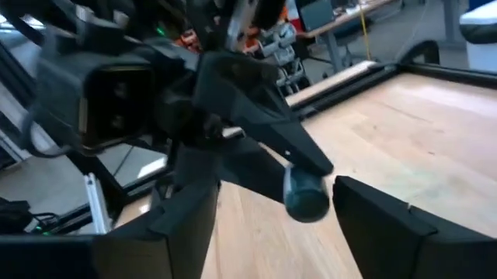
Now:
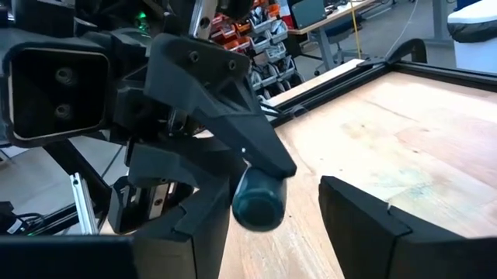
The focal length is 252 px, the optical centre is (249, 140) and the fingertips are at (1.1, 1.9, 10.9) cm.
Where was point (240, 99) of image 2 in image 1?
[273, 106]
